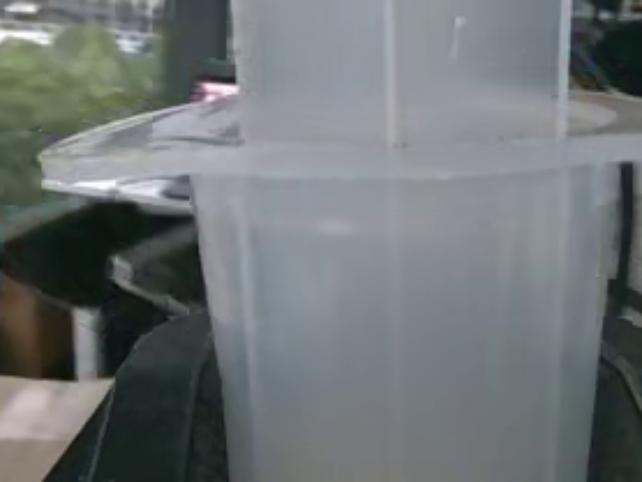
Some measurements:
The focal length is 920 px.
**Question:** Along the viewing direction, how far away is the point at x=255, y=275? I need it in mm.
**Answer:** about 75 mm

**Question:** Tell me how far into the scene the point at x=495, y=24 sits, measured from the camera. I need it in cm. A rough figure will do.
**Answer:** about 7 cm

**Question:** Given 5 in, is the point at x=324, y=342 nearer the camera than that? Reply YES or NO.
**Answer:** YES

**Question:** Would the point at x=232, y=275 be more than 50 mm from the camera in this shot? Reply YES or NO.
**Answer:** YES

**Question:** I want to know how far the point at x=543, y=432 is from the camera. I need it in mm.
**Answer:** about 75 mm

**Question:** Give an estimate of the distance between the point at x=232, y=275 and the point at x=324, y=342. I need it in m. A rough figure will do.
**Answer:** about 0.01 m

